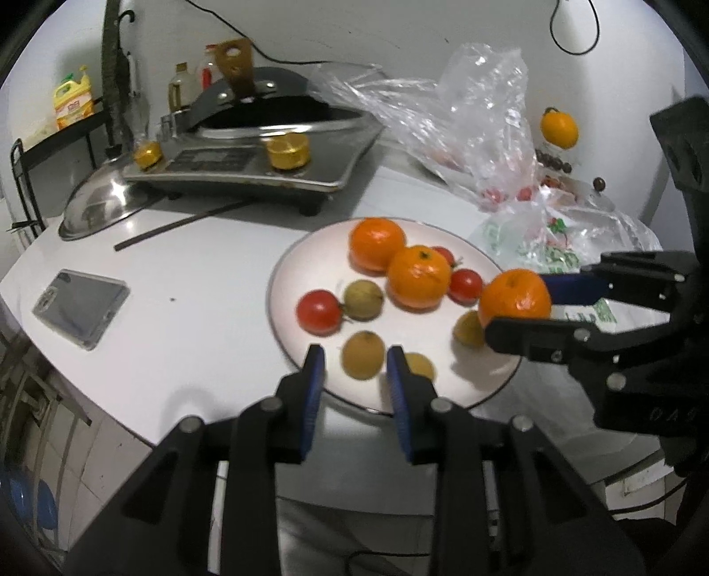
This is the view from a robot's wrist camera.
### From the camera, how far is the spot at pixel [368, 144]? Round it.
28 centimeters

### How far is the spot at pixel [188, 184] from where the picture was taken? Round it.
26 centimeters

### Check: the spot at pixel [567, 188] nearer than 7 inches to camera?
no

